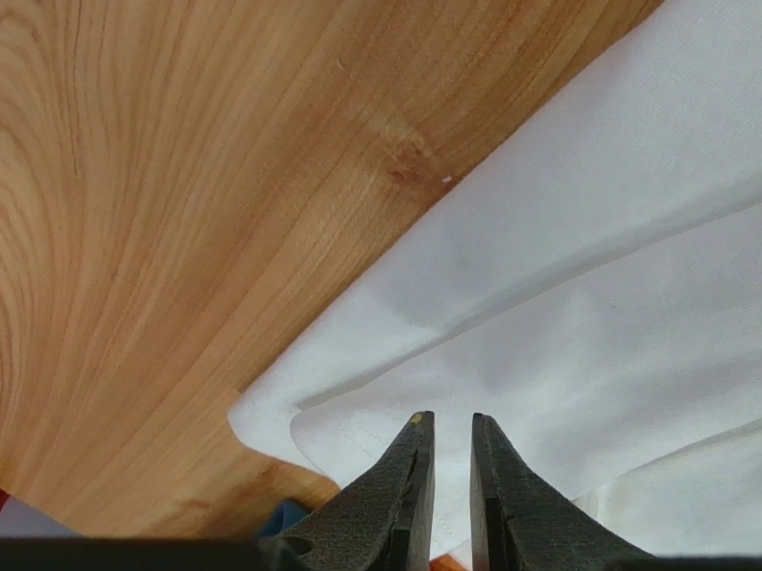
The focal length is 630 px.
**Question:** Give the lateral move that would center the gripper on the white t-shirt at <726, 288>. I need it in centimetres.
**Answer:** right: 5.7 cm

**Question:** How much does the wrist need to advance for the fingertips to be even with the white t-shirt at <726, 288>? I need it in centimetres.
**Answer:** 1.3 cm

